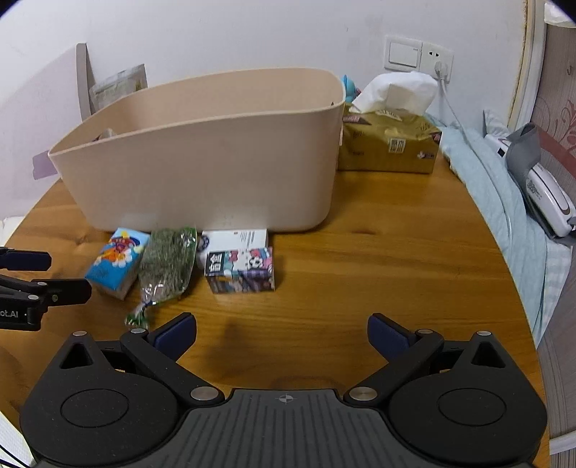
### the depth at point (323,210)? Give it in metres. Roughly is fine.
Looks like 0.23m.

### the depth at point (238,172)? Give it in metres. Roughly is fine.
Looks like 0.18m.

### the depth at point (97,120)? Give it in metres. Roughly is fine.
Looks like 0.25m.

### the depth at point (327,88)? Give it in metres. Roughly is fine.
Looks like 0.26m.

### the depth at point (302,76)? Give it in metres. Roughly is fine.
Looks like 0.28m.

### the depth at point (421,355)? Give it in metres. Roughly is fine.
Looks like 0.07m.

